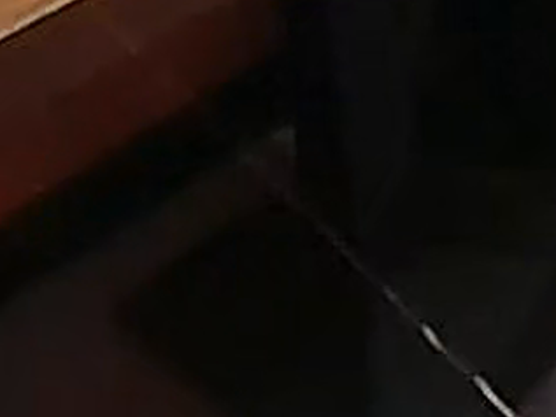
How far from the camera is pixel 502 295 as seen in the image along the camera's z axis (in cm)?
119.0

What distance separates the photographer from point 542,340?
1190mm

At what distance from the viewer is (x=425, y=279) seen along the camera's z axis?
46.44 inches

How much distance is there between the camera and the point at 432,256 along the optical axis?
1.184 m

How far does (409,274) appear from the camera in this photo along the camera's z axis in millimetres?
1176

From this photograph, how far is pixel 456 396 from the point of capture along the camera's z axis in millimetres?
1221

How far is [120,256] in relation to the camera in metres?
1.395

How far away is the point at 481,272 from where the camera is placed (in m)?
1.191
